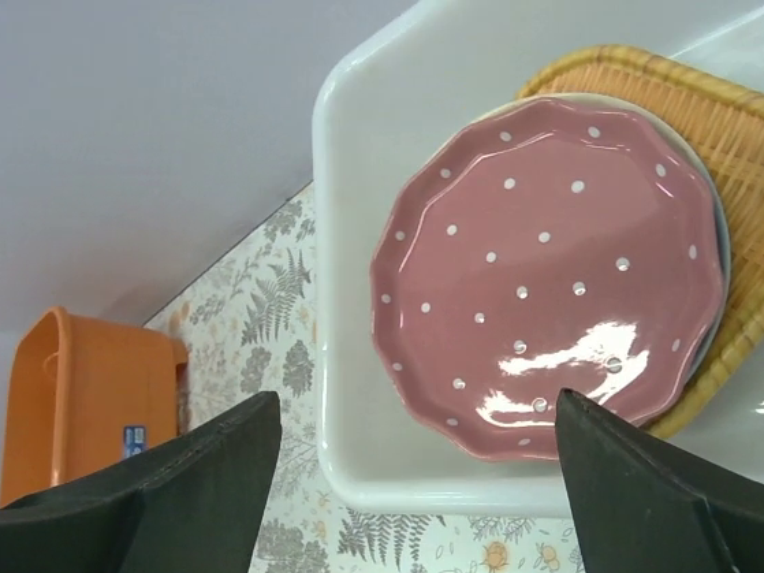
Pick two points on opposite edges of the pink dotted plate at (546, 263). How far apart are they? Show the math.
True span: about 19.5 cm
Edge pixels: (375, 345), (712, 212)
Span in the image = sqrt((712 - 375)^2 + (345 - 212)^2) = 362 px
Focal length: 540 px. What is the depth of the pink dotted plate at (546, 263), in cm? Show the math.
Distance from the camera = focal length * true span / span in the image = 540 * 19.5 / 362 = 29.1 cm
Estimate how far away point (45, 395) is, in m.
0.83
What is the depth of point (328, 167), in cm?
38.3
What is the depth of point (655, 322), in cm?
25.8
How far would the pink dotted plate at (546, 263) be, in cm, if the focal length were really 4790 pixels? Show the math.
Distance from the camera = focal length * true span / span in the image = 4790 * 19.5 / 362 = 258.0 cm
